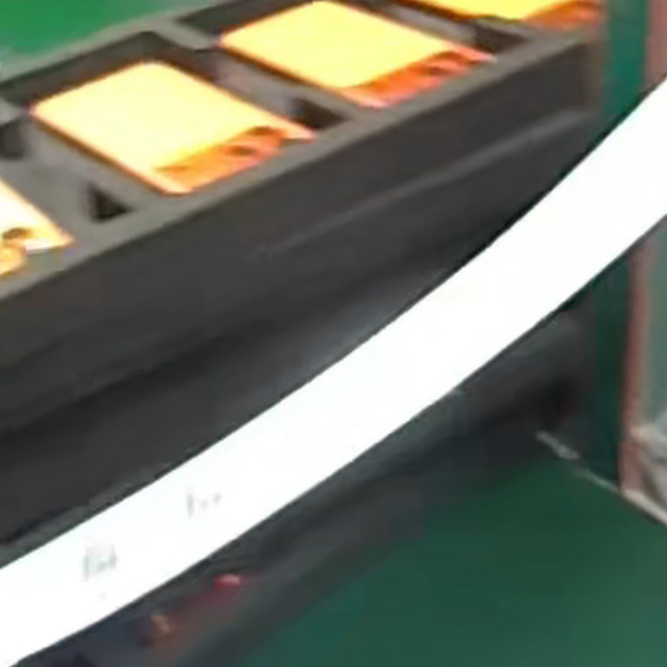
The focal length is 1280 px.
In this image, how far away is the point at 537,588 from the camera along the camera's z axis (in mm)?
1082

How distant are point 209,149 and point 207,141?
0.082 feet

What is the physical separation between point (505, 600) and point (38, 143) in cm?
62.6

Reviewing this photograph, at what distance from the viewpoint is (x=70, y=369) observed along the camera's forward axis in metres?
0.532

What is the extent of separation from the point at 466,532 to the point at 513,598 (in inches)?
2.76

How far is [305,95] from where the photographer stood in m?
0.624

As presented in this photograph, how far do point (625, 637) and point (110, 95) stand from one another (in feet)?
2.120

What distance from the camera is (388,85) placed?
630 millimetres

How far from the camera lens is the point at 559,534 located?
1.069 metres

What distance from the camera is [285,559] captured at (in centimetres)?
66.9

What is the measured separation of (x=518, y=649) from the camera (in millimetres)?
1093

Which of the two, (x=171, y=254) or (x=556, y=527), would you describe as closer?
(x=171, y=254)

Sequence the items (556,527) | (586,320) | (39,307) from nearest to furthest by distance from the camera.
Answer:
(39,307) < (586,320) < (556,527)

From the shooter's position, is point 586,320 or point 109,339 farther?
point 586,320

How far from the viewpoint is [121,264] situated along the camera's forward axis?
21.01 inches

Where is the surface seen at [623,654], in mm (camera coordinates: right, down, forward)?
(244, 269, 1057)

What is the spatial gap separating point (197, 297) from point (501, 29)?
0.748 ft

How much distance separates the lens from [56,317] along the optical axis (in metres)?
0.519

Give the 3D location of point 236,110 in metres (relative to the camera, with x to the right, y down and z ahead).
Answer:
(-0.048, -0.109, 0.641)

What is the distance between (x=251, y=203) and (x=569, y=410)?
0.269m

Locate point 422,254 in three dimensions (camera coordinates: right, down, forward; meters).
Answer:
(0.042, -0.037, 0.613)

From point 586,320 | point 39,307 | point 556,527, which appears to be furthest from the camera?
point 556,527

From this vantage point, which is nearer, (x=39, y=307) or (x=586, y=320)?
(x=39, y=307)
